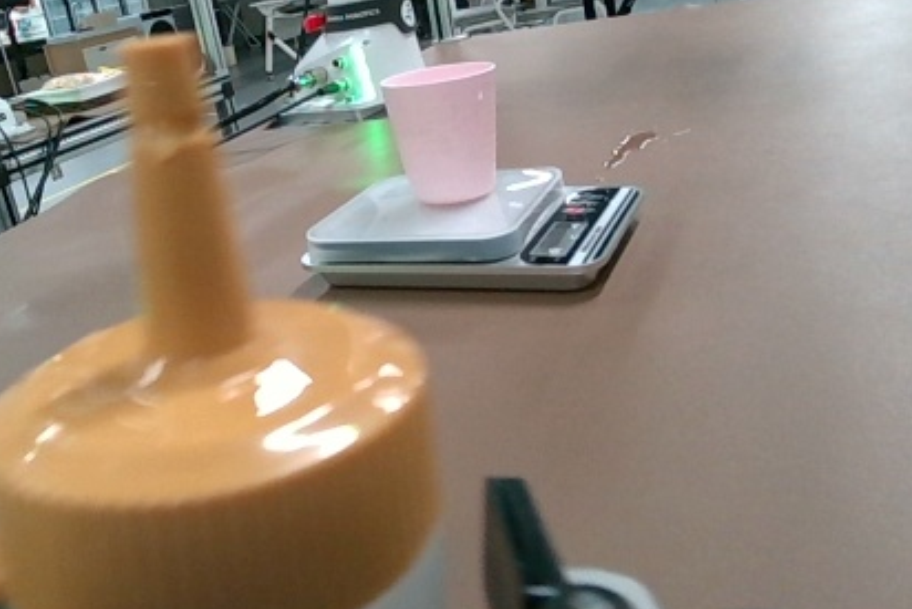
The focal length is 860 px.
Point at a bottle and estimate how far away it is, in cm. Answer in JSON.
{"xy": [213, 550], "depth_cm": 8.9}
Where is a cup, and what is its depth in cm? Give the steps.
Position in the image: (439, 105)
Endpoints: (397, 141), (494, 128)
Size in pixels = sqrt((494 - 397)^2 + (141 - 128)^2) = 98 px
Physical size ≈ 6.3 cm
Distance from the camera = focal length * physical size / size in pixels = 860 * 6.3 / 98 = 55.3 cm
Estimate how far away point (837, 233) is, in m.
0.497
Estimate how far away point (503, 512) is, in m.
0.137
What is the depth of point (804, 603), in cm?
24.9
